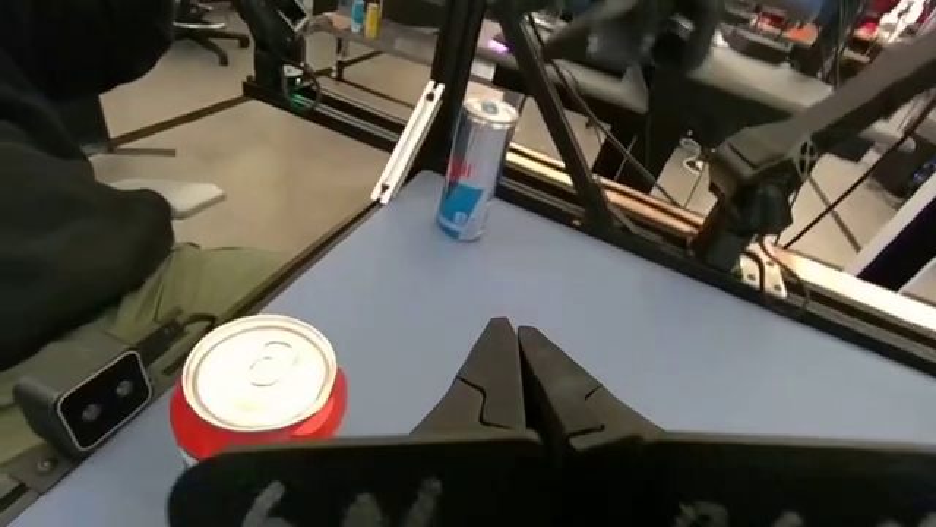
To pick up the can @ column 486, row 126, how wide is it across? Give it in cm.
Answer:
5.0 centimetres.
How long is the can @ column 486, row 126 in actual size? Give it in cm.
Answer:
13.8 centimetres.
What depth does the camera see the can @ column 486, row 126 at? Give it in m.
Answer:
0.425 metres.
